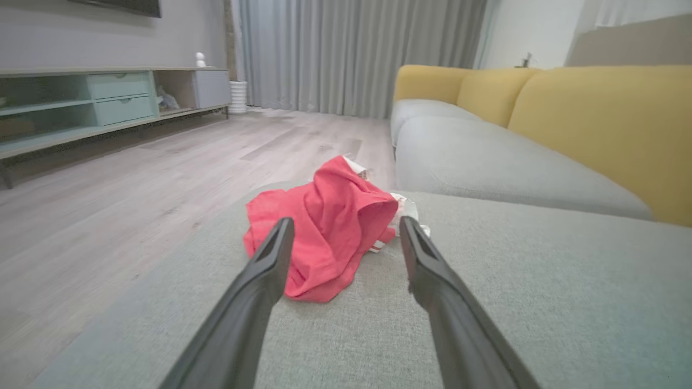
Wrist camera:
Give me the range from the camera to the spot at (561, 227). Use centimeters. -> Approximately 37 cm.
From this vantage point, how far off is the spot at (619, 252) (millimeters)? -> Approximately 315 mm.
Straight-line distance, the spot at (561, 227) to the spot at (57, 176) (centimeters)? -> Approximately 201 cm.
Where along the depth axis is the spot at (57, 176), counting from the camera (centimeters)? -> Approximately 128 cm.
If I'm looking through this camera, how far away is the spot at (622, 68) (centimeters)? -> Approximately 84 cm.
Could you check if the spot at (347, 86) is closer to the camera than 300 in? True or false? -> True.
